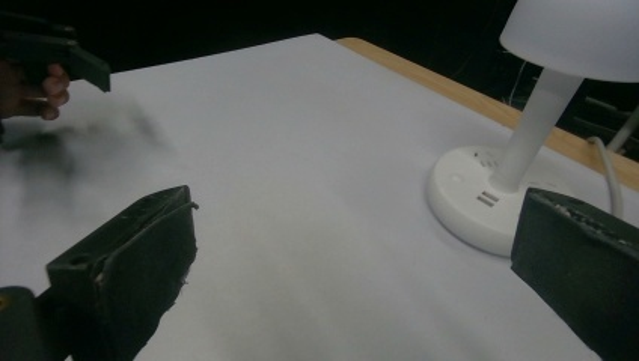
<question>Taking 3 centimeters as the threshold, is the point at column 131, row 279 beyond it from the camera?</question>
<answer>Yes</answer>
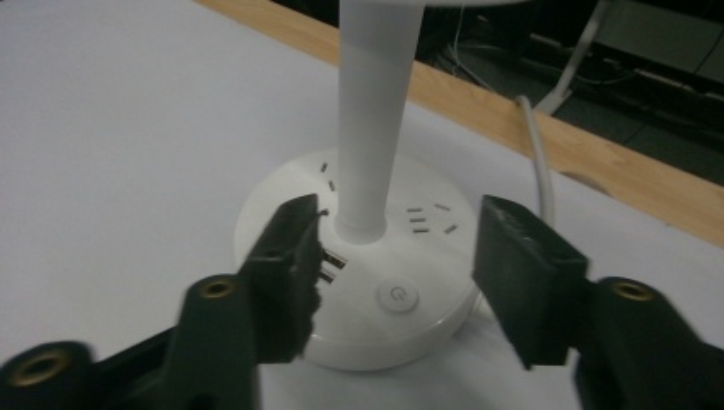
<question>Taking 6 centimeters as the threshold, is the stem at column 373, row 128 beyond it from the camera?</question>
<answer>Yes</answer>
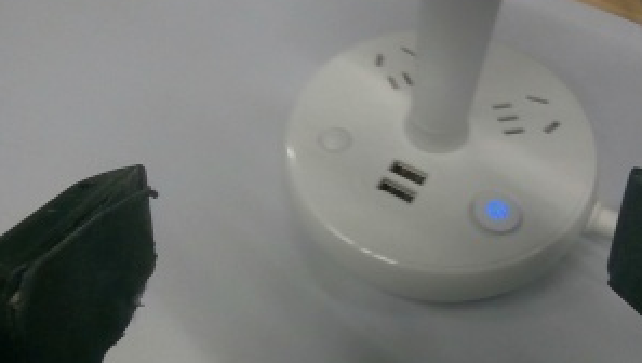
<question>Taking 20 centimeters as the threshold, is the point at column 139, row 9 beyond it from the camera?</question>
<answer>Yes</answer>
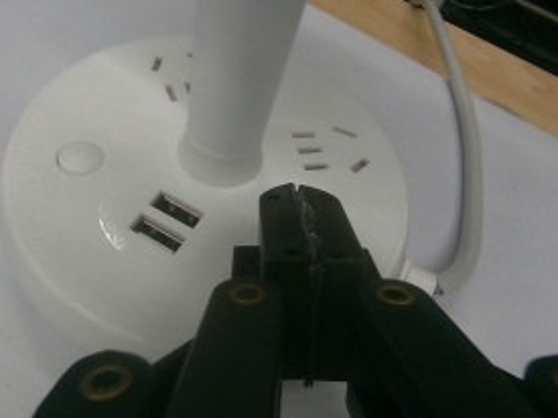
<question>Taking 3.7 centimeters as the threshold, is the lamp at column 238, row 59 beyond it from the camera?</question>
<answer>Yes</answer>
